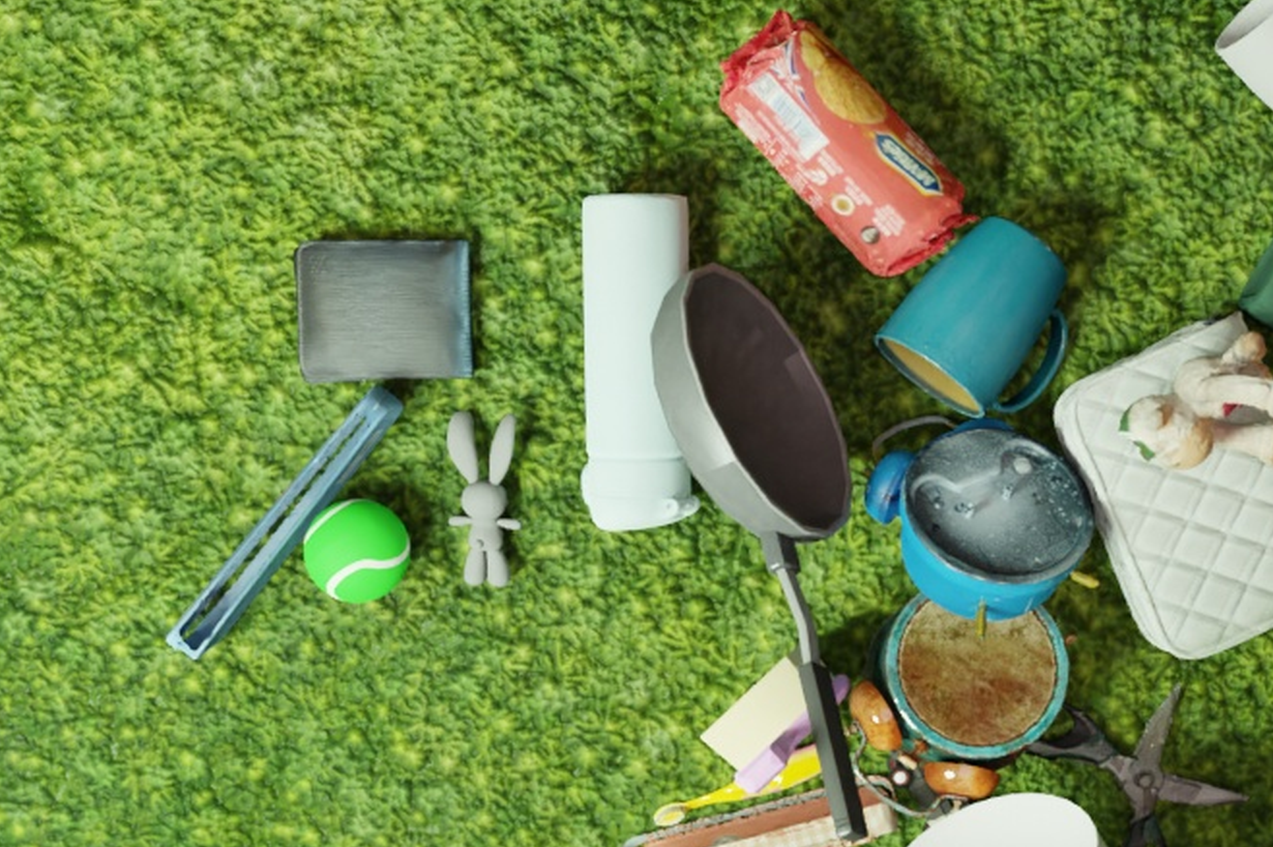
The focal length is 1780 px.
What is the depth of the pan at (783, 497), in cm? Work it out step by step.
Edge pixels: (655, 325), (863, 836)
Physical size parallel to the image plane: about 31.8 cm
Size in pixels = sqrt((863 - 655)^2 + (836 - 325)^2) = 552 px
Depth = focal length * physical size / size in pixels = 1780 * 31.8 / 552 = 102.5 cm
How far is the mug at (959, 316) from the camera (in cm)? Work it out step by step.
Edge pixels: (1051, 248), (930, 395)
Physical size parallel to the image plane: about 11.7 cm
Size in pixels = sqrt((1051 - 930)^2 + (395 - 248)^2) = 190 px
Depth = focal length * physical size / size in pixels = 1780 * 11.7 / 190 = 109.6 cm
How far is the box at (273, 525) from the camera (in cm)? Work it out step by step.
Edge pixels: (392, 392), (181, 653)
Physical size parallel to the image plane: about 21.1 cm
Size in pixels = sqrt((392 - 181)^2 + (653 - 392)^2) = 336 px
Depth = focal length * physical size / size in pixels = 1780 * 21.1 / 336 = 111.8 cm
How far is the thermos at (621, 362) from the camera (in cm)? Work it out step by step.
Edge pixels: (629, 195), (639, 529)
Physical size parallel to the image plane: about 20.8 cm
Size in pixels = sqrt((639 - 629)^2 + (529 - 195)^2) = 334 px
Depth = focal length * physical size / size in pixels = 1780 * 20.8 / 334 = 110.9 cm
